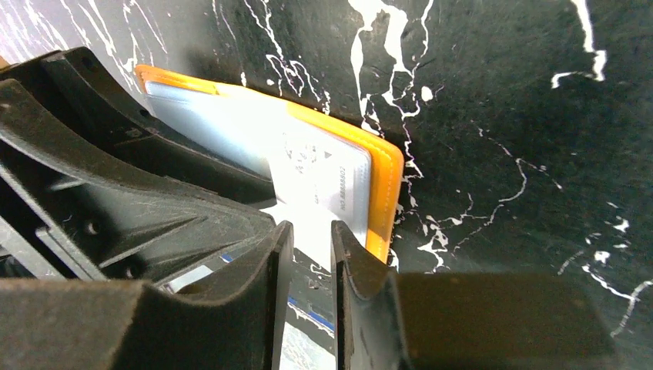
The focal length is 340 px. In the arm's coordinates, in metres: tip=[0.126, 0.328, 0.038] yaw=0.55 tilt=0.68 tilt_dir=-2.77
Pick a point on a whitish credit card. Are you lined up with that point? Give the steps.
Whitish credit card: pixel (323, 173)
Where the gripper would land if lowered straight down: (330, 208)
Offset right in the picture ≈ -0.003 m
Offset up in the picture ≈ 0.020 m
Picture right, in the arm's axes = (cos(yaw), sin(yaw)) = (cos(0.55), sin(0.55)) = (0.853, 0.523)
Picture up, in the arm's axes = (-sin(yaw), cos(yaw)) = (-0.523, 0.853)
Move = offset right * picture right + offset up * picture up = -0.003 * (0.853, 0.523) + 0.020 * (-0.523, 0.853) = (-0.013, 0.015) m
Target = tip + move = (0.126, 0.328) + (-0.013, 0.015) = (0.113, 0.343) m
Length of the move = sqrt((-0.013)^2 + 0.015^2) = 0.01985 m
Lined up (within 0.02 m)? 0.01985 < 0.02, so yes
